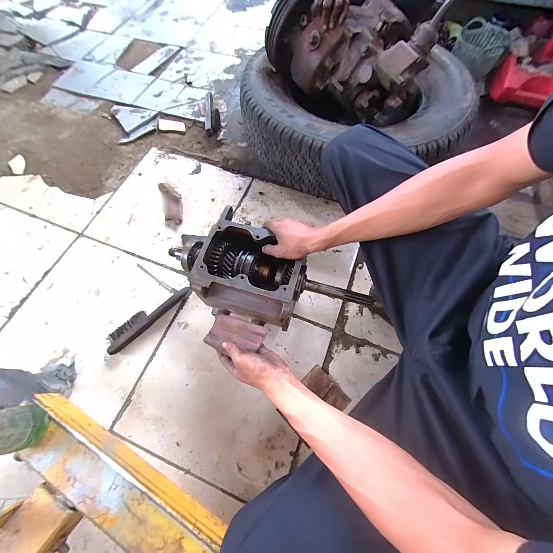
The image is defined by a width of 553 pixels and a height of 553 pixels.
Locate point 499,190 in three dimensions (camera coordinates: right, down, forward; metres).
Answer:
(0.269, -0.104, 0.306)

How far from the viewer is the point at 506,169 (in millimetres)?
276

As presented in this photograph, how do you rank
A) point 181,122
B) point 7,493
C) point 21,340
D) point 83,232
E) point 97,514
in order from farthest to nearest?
point 181,122 > point 83,232 > point 21,340 > point 7,493 > point 97,514

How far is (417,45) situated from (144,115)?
0.902 meters

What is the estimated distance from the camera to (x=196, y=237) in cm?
76.6

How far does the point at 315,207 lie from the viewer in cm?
81.1

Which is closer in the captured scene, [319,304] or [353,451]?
[353,451]

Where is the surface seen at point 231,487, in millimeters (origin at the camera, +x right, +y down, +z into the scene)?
(-94, 440, 531)

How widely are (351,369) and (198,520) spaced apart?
0.411 meters

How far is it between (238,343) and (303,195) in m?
0.553

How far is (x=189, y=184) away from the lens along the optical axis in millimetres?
851

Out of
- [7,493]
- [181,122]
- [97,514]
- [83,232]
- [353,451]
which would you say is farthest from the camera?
[181,122]

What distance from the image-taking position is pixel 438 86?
2.501ft

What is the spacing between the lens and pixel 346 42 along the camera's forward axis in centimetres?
65.0

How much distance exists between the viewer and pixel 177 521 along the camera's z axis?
378 millimetres

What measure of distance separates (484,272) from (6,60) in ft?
6.454

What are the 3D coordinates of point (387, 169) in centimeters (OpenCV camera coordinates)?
(18.3, -17.7, 41.9)

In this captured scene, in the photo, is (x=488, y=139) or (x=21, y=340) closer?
(x=21, y=340)

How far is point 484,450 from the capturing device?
0.287 meters

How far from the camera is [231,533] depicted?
12.69 inches

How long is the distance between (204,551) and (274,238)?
1.658 feet

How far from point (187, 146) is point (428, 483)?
3.506ft

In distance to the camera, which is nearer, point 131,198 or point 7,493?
point 7,493
